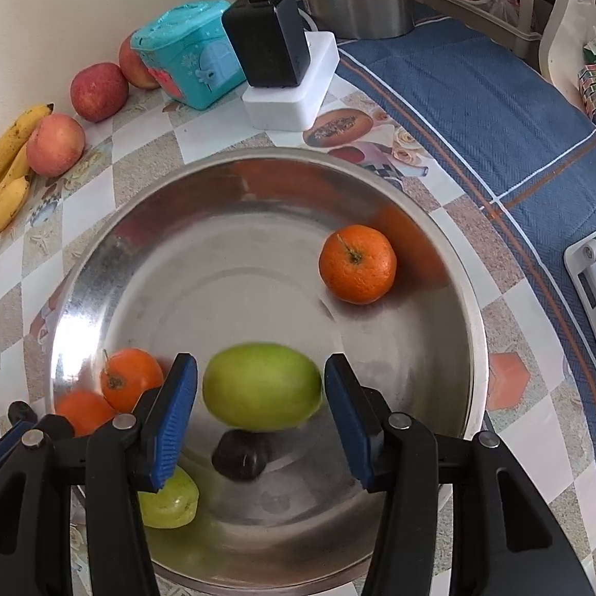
<question>If a grasp were aimed at the exact centre of this view, on which side of the steel bowl at (206,264) would the gripper close, right or left?</question>
<answer>Right.</answer>
<question>If something struck the steel bowl at (206,264) on its right as seen in the photo, would the steel bowl at (206,264) move toward the edge or the middle of the frame?</question>
<answer>The edge.</answer>
<question>Turn the image a quarter turn counterclockwise. Which of the charger or the green mango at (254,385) would then be further left?</question>
<answer>The charger.</answer>
